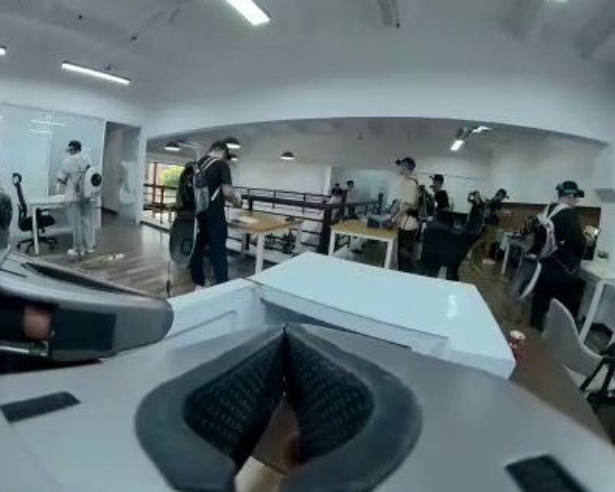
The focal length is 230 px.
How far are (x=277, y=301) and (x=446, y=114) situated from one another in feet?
9.652

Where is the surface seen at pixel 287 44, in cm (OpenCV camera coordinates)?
(-25.7, -296.1, 270.1)

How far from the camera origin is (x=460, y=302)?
1.388 feet

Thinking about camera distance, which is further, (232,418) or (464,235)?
(464,235)

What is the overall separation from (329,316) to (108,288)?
1.077 feet

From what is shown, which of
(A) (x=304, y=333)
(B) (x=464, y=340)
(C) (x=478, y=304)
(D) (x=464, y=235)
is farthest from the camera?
(D) (x=464, y=235)

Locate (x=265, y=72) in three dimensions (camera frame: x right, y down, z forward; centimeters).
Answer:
(-61.7, -263.5, 295.0)

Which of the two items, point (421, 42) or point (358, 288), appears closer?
point (358, 288)

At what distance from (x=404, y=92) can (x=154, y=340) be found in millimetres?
3205

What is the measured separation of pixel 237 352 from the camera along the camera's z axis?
0.088 m

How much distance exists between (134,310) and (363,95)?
3.225 metres

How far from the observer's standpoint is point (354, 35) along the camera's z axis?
2.364 meters

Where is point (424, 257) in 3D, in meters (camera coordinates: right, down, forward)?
(1.105, 0.130, 2.145)

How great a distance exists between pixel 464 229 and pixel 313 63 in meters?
2.834

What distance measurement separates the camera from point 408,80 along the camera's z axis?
2.316 metres

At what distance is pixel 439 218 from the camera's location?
2.019m

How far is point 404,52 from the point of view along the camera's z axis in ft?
7.307

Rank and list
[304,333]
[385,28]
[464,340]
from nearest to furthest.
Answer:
1. [304,333]
2. [464,340]
3. [385,28]

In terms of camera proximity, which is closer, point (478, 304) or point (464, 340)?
point (464, 340)

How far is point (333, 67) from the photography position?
2.596 m

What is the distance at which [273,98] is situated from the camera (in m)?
3.025

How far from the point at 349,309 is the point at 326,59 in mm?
3435

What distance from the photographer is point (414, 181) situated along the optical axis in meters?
2.765
